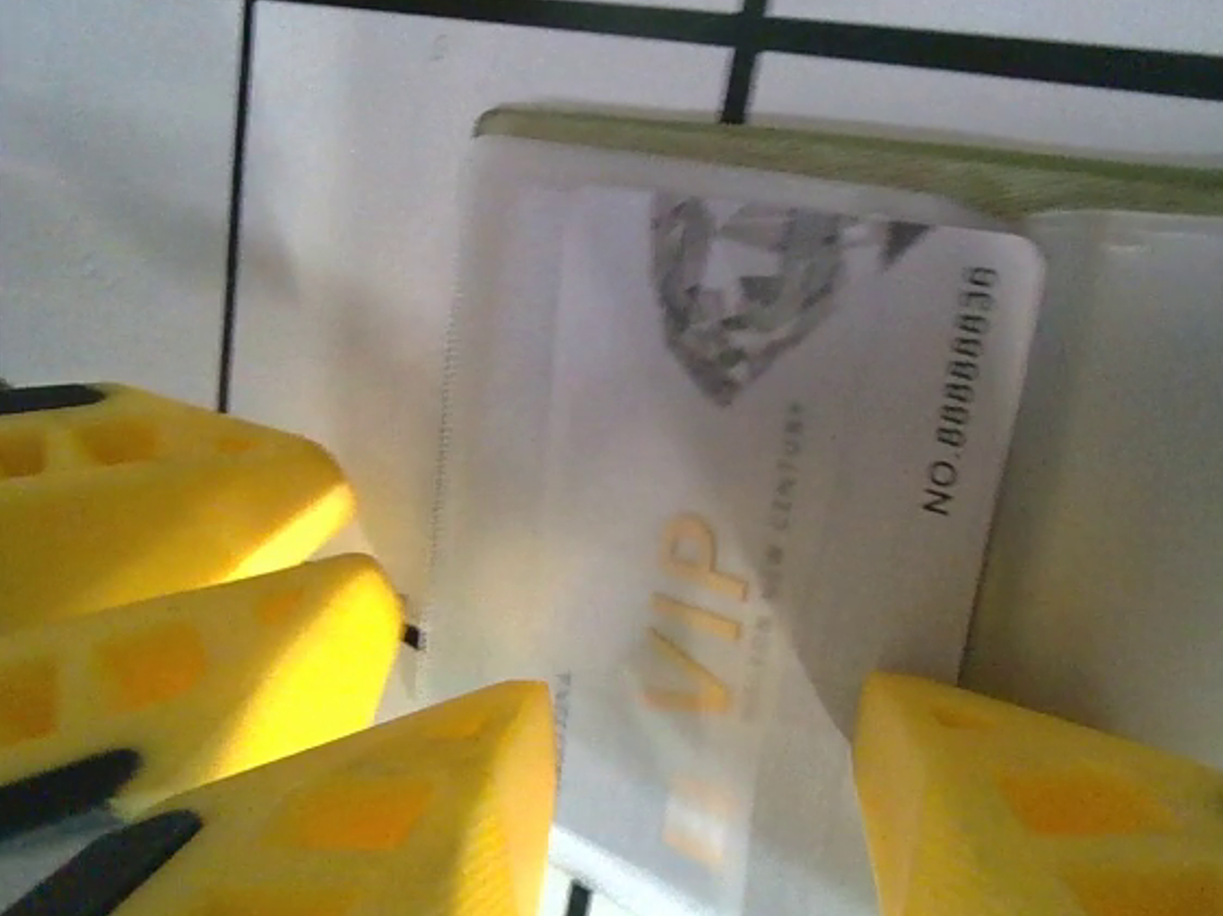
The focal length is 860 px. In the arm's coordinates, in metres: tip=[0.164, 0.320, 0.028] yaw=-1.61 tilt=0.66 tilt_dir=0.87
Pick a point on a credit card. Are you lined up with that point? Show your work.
Credit card: at (732, 508)
Spot straight below the gripper: (746, 694)
Gap right in the image ≈ -0.001 m
Gap up in the image ≈ 0.022 m
Image right, in the arm's axes = (cos(yaw), sin(yaw)) = (cos(-1.61), sin(-1.61)) = (-0.039, -0.999)
Image up, in the arm's axes = (-sin(yaw), cos(yaw)) = (0.999, -0.039)
Move = gap right * image right + gap up * image up = -0.001 * (-0.039, -0.999) + 0.022 * (0.999, -0.039) = (0.022, 0.000) m
New position = tip + move = (0.164, 0.320) + (0.022, 0.000) = (0.186, 0.320) m
Length of the move = sqrt(0.022^2 + 0.000^2) = 0.022 m
Lined up (within 0.02 m)? 0.022 >= 0.02, so no
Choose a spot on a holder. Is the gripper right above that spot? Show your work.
Holder: at (862, 155)
Spot straight below the gripper: (746, 694)
Gap right in the image ≈ 0.013 m
Gap up in the image ≈ 0.061 m
Image right, in the arm's axes = (cos(yaw), sin(yaw)) = (cos(-1.61), sin(-1.61)) = (-0.039, -0.999)
Image up, in the arm's axes = (-sin(yaw), cos(yaw)) = (0.999, -0.039)
Move = gap right * image right + gap up * image up = 0.013 * (-0.039, -0.999) + 0.061 * (0.999, -0.039) = (0.060, -0.015) m
New position = tip + move = (0.164, 0.320) + (0.060, -0.015) = (0.224, 0.305) m
Length of the move = sqrt(0.060^2 + (-0.015)^2) = 0.062 m
Lined up (within 0.02 m)? 0.062 >= 0.02, so no
